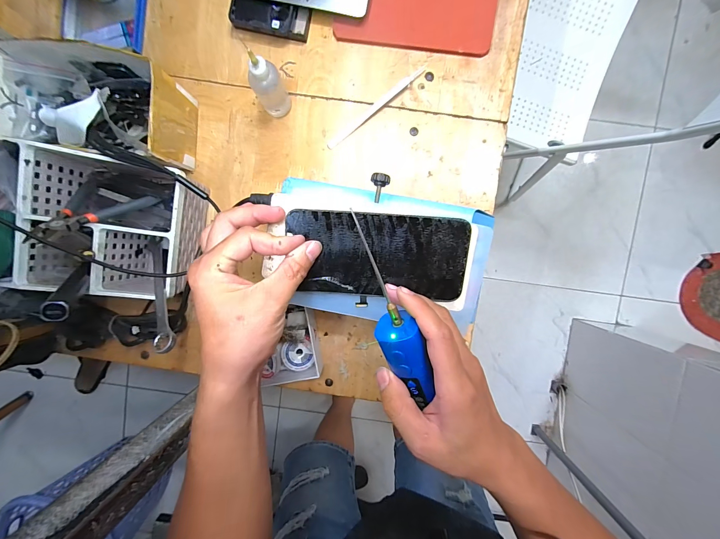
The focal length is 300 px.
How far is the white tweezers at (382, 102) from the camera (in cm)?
40.2
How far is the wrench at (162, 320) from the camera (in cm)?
36.0
